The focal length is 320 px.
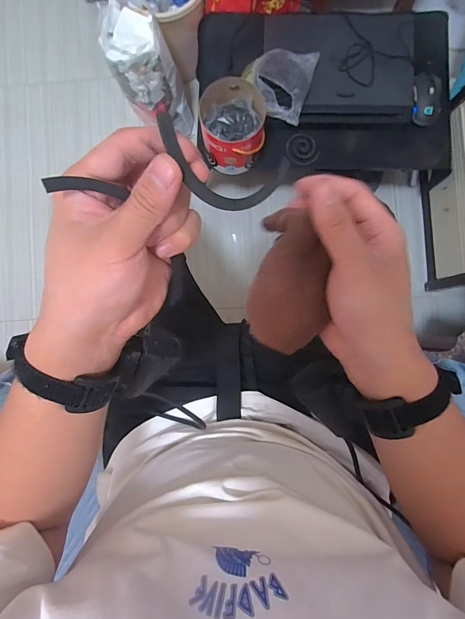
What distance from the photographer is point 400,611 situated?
180 millimetres

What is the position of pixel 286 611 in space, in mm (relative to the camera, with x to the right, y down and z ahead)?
(29, 164, 175)

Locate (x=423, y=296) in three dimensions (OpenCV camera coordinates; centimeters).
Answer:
(59.4, -4.0, 100.1)

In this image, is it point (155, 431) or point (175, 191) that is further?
point (155, 431)

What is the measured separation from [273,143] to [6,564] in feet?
2.691

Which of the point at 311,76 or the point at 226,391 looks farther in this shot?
the point at 311,76

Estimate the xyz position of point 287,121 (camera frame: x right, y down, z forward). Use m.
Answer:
(0.125, -0.425, 0.727)

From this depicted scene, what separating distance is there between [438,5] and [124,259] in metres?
1.402

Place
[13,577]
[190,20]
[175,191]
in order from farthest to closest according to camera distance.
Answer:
[190,20], [13,577], [175,191]

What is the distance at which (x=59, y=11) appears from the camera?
1026mm

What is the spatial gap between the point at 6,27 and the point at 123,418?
1.329 m

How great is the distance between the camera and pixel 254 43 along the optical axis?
750 millimetres

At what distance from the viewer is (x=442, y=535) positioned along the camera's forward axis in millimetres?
268

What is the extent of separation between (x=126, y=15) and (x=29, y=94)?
0.535 meters

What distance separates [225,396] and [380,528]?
0.198 meters

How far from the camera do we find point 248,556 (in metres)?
0.210

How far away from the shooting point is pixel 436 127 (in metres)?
0.739

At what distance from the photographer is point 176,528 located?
0.237m

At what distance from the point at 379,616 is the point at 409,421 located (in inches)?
4.52

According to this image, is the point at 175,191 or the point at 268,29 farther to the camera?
the point at 268,29

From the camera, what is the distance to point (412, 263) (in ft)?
3.349

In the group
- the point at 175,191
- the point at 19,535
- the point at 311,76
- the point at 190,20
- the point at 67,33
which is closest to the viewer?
the point at 175,191

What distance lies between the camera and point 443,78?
75.2 centimetres
